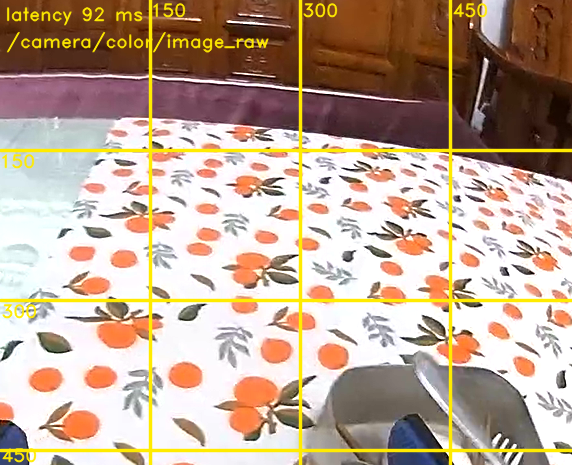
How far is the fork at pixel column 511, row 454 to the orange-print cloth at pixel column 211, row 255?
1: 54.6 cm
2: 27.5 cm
2: 27.5 cm
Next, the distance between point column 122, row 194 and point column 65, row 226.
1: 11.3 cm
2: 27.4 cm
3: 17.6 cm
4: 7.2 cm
4: 7.2 cm
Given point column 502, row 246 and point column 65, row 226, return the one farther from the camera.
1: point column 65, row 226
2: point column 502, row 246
2: point column 502, row 246
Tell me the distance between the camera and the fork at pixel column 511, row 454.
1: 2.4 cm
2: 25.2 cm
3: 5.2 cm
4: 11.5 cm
2: 25.2 cm
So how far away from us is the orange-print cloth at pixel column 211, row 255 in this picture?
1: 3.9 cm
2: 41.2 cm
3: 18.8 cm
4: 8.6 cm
2: 41.2 cm
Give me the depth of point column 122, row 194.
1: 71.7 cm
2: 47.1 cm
2: 47.1 cm
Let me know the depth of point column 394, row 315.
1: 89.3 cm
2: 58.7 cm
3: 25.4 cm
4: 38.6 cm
4: 38.6 cm
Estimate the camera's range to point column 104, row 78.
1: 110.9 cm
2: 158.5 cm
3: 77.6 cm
1: 110.9 cm
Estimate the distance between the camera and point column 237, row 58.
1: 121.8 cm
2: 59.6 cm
1: 121.8 cm
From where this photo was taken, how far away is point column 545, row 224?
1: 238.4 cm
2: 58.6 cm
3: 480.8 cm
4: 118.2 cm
2: 58.6 cm
